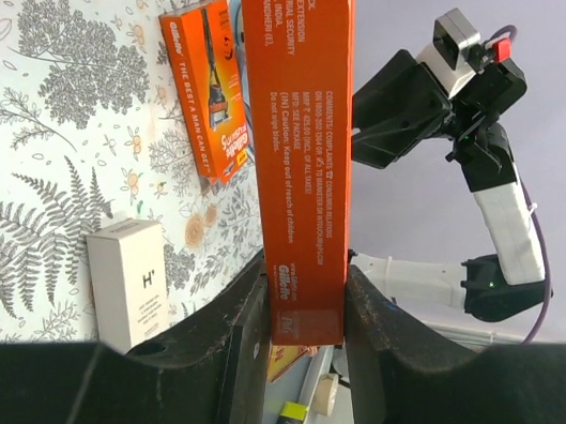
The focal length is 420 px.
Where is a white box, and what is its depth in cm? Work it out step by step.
Pixel: (124, 251)
Endpoints: (93, 290), (164, 281)
Apparent size = sqrt((164 - 93)**2 + (290 - 281)**2) = 72 px
Real size ~ 6.0 cm
Depth = focal length * real size / apparent size = 420 * 6.0 / 72 = 35.0 cm
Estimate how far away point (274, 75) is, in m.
0.099
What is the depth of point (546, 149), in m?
0.845
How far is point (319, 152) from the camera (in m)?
0.108
